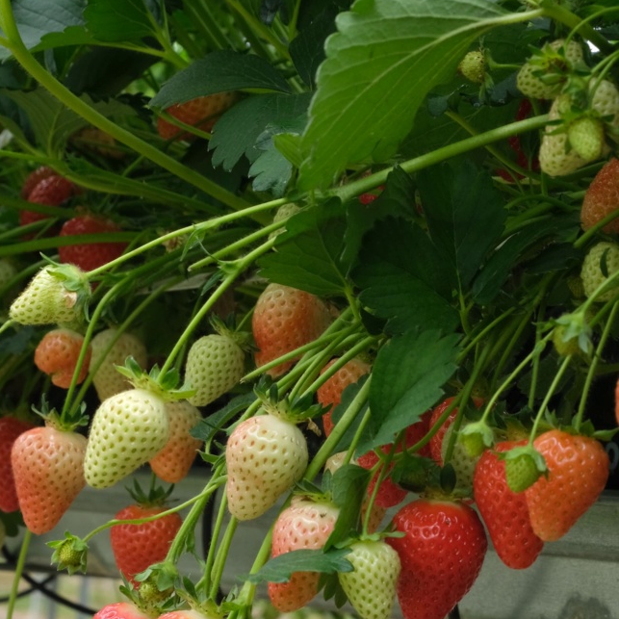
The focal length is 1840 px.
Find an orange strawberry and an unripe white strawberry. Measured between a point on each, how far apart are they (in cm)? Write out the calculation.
Orange strawberry: pixel (565, 482), depth ≈ 57.4 cm
Unripe white strawberry: pixel (263, 464), depth ≈ 58.7 cm
Gap across the image ≈ 9.4 cm
Depth gap = 58.7 − 57.4 = 1.3 cm
Distance = √(gap across the image² + depth gap²) = √(9.4² + 1.3²) = 9.5 cm
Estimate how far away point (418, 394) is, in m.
0.570
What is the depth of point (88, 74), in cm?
77.2
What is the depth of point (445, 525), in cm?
61.1
